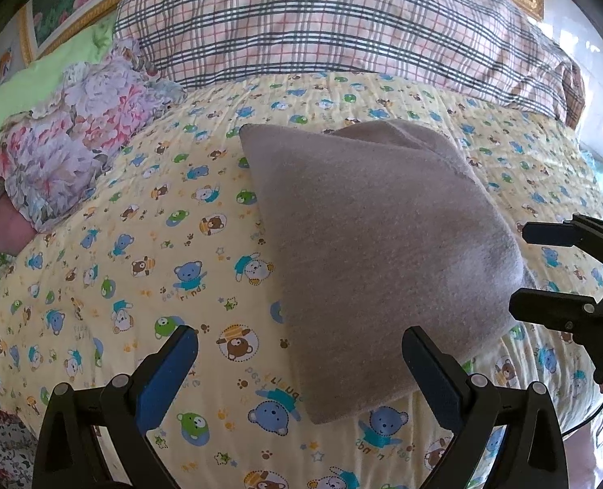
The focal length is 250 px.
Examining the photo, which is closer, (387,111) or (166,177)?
(166,177)

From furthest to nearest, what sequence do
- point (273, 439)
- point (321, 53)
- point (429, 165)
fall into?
point (321, 53), point (429, 165), point (273, 439)

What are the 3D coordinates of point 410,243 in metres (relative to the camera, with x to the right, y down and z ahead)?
(0.077, -0.001, 0.165)

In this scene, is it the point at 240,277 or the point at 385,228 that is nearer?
the point at 385,228

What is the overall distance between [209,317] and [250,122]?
0.319 m

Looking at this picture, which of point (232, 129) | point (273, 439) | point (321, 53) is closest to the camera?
point (273, 439)

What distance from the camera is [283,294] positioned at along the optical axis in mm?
169

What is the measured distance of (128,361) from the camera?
0.520 ft

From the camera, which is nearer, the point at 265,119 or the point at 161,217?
the point at 161,217

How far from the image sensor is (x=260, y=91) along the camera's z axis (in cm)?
42.8

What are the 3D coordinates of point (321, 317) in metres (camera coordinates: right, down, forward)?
(0.013, 0.045, 0.151)

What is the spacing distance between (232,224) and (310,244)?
0.384 ft

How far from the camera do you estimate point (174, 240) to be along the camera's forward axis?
9.71 inches

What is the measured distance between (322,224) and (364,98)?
35.6cm

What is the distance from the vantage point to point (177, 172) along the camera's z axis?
12.62 inches

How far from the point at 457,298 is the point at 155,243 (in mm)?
292

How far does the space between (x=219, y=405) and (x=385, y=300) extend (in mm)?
138

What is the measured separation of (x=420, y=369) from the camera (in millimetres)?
89

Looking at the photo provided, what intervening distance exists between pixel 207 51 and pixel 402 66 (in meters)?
0.438

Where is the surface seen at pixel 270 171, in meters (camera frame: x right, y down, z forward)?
(-0.028, -0.067, 0.222)

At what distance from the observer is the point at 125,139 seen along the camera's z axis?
37.0 cm

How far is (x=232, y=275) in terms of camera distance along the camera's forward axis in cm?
21.8

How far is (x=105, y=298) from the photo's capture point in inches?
7.71
